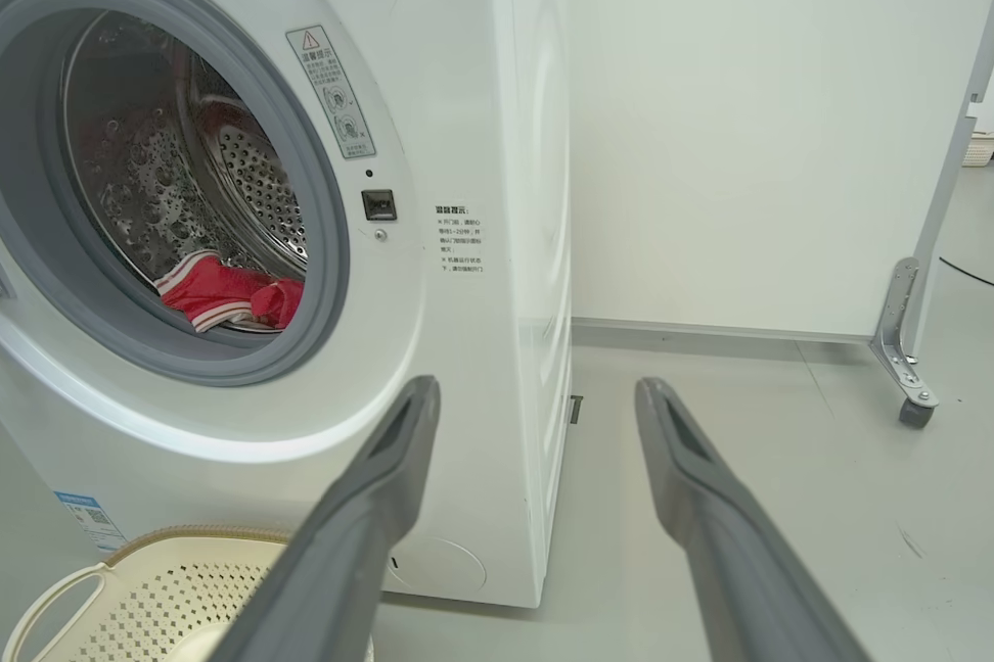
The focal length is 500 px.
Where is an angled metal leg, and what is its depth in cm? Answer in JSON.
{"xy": [888, 342], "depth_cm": 88.7}
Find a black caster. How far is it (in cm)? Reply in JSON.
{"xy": [914, 414], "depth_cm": 78.6}
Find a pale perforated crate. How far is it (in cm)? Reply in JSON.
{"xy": [124, 656], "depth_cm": 48.4}
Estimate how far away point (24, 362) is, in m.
0.459
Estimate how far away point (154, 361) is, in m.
0.453
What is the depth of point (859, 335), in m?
0.899
